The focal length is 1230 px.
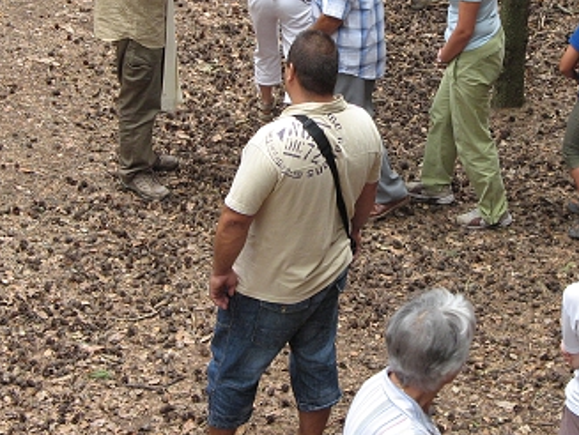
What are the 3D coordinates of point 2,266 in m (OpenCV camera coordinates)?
(-1.54, 0.26, 6.76)

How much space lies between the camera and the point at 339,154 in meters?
4.56

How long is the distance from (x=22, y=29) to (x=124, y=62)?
228 centimetres

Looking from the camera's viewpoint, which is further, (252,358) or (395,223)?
(395,223)

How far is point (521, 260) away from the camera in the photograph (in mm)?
7143

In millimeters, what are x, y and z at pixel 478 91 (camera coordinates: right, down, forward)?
(1106, -739, 7112)

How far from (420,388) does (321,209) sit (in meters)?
1.32

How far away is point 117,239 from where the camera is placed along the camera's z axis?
7.19m

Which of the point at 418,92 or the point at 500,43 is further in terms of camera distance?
the point at 418,92

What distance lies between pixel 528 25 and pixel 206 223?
11.2ft

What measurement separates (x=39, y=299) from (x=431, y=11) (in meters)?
4.93

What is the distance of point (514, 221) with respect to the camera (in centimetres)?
759

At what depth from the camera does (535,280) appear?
6914 mm

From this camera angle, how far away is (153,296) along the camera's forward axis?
6692 millimetres

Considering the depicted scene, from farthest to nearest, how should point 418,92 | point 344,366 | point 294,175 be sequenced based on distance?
point 418,92 > point 344,366 > point 294,175

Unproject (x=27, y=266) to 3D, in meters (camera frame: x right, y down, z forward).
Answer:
(-1.41, 0.26, 6.80)

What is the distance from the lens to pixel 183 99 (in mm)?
8816

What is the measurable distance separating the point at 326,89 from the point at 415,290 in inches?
98.6

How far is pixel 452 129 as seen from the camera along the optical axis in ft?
24.5

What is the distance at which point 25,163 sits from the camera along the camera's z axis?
25.6 feet

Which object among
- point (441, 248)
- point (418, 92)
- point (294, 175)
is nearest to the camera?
point (294, 175)

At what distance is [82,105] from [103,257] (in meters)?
1.89

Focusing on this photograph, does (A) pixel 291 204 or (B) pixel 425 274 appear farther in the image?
(B) pixel 425 274
